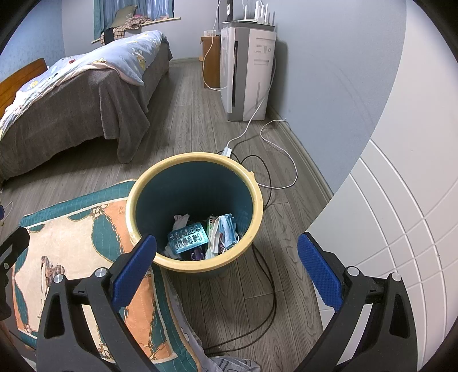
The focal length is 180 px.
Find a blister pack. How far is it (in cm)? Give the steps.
Pixel: (187, 239)
Edges: (168, 245), (205, 231)
Size in pixels = √((205 − 168)² + (245 − 231)²) = 40 px
True size ≈ 10.2 cm
Distance from the camera = focal length × true size ÷ size in pixels = 180 × 10.2 ÷ 40 = 45.9 cm
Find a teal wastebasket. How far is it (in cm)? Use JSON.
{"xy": [197, 183], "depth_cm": 43.3}
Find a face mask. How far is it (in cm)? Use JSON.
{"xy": [227, 229], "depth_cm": 43.7}
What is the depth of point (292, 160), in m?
0.792
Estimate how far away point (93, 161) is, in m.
0.770
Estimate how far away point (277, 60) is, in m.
0.777
